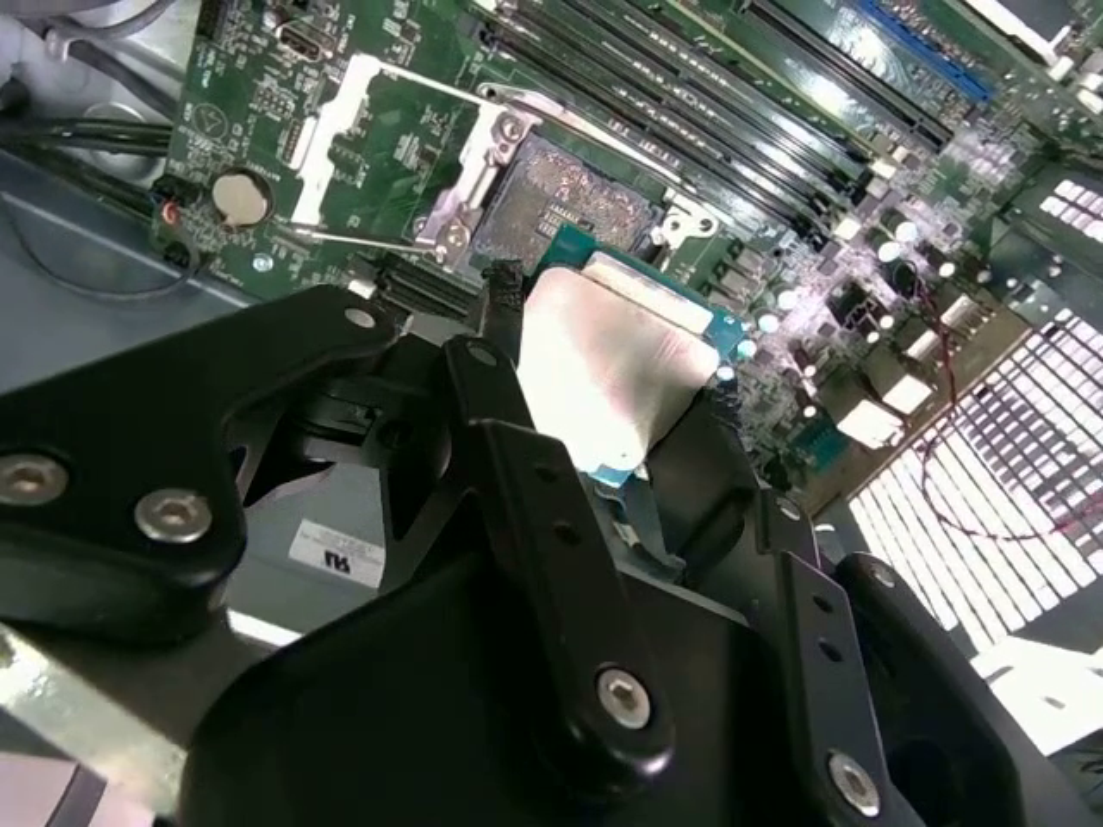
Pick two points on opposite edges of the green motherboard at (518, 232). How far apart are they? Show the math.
True size ≈ 32.0 cm
Edges: (186, 232), (995, 232)
Apparent size = 995 - 186 = 809 px
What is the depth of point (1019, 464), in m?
0.23
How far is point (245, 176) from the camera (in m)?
0.25
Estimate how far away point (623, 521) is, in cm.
30.8
